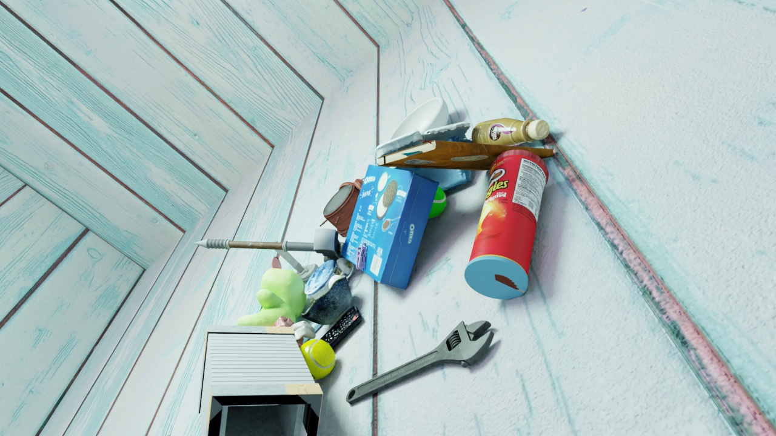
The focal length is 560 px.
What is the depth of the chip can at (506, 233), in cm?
77.5
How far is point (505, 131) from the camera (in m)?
0.956
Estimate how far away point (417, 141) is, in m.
1.089
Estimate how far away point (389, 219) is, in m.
1.005
